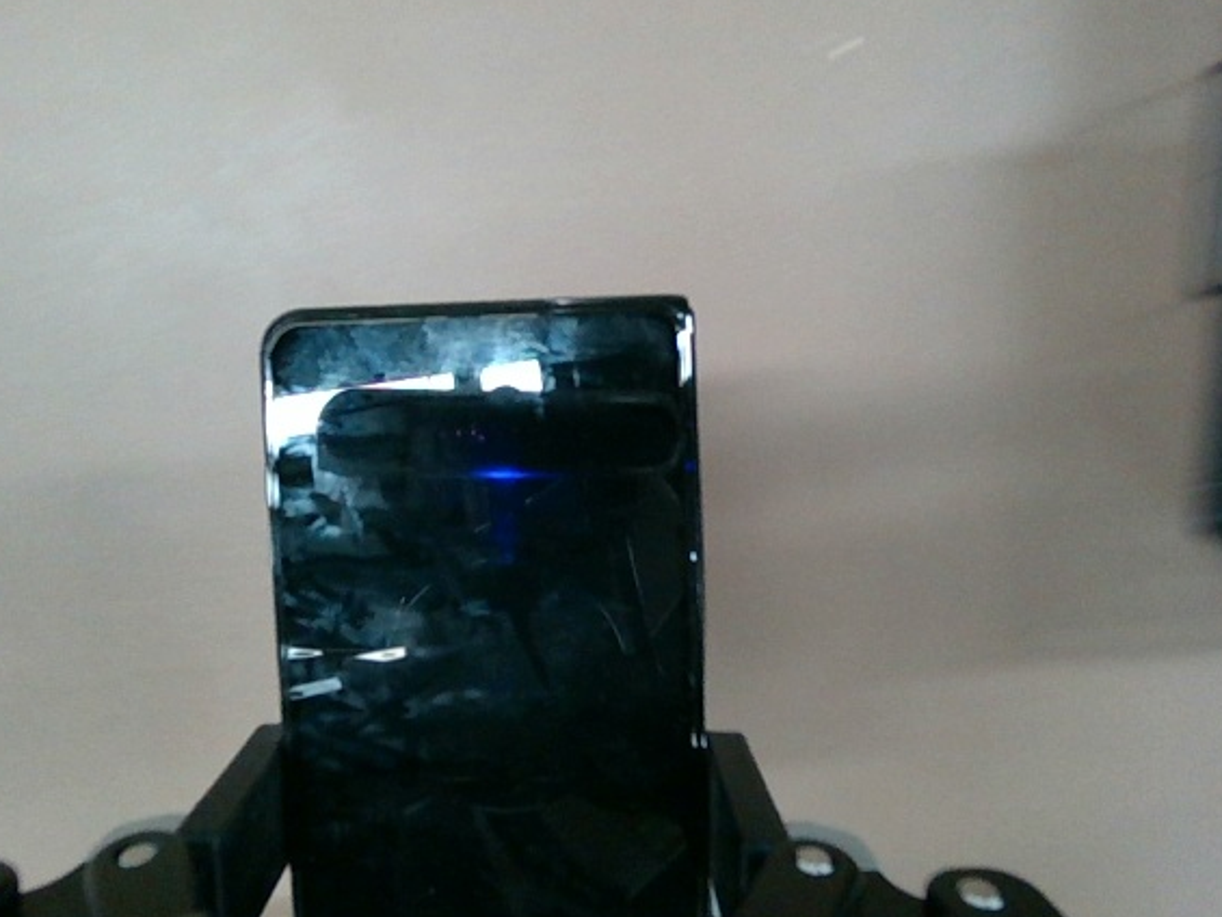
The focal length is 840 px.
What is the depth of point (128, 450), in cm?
32.8
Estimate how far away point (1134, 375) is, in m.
0.345
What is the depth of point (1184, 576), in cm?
36.2
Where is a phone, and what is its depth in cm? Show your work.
Pixel: (483, 466)
Opposite edges: (279, 649), (701, 633)
Size in the image = √((701 - 279)² + (649 - 633)²) = 422 px
Real size ≈ 7.4 cm
Depth = focal length × real size / size in the image = 840 × 7.4 / 422 = 14.7 cm
